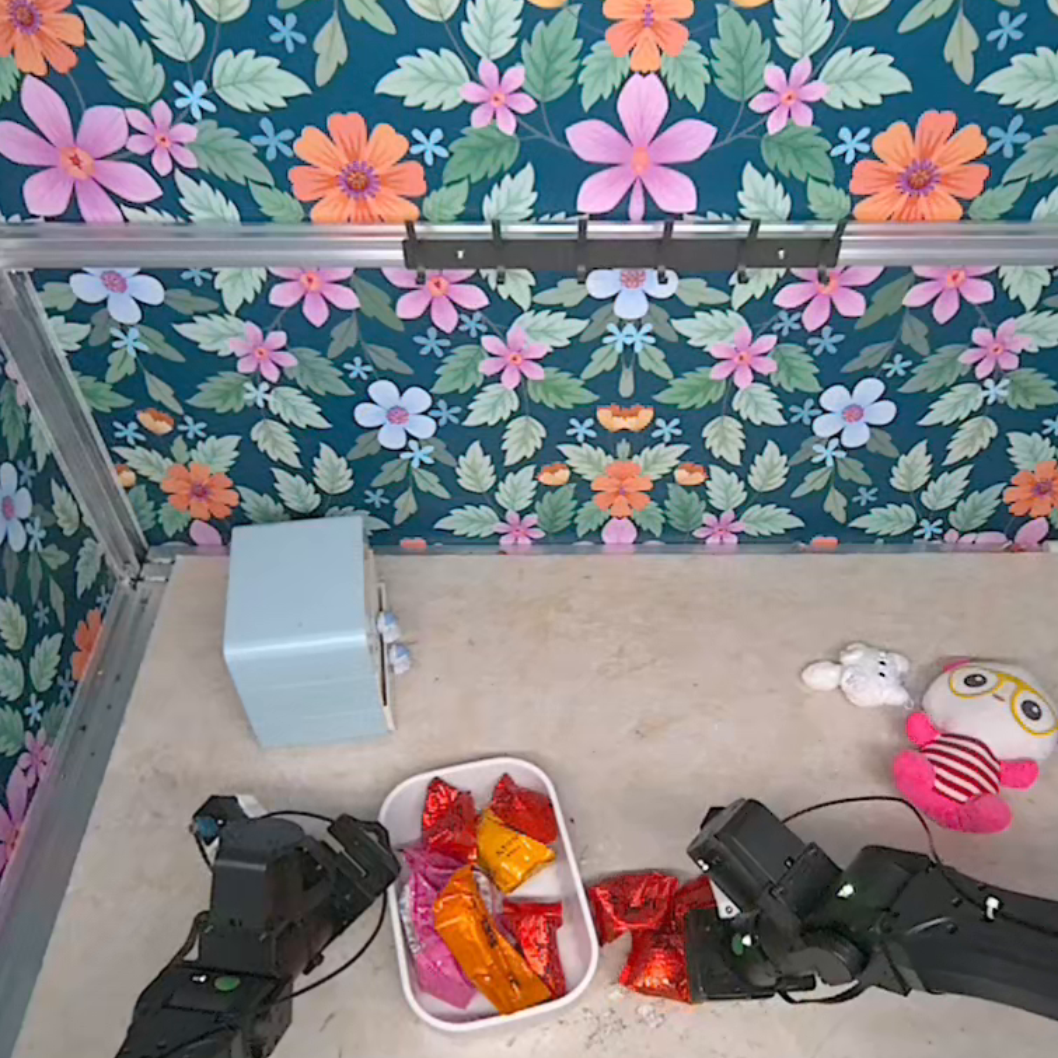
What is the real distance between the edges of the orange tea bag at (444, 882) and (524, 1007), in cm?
12.0
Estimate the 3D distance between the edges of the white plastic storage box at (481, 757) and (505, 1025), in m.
0.252
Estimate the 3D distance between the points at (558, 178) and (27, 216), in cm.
48.9
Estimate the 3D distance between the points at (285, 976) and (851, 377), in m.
0.811
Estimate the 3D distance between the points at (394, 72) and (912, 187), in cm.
46.4
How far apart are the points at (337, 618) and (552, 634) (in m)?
0.288
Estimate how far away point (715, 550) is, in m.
1.256
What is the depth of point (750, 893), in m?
0.696
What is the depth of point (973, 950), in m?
0.564
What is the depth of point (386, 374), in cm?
107.6
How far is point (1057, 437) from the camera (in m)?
1.144
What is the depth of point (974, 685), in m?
1.014
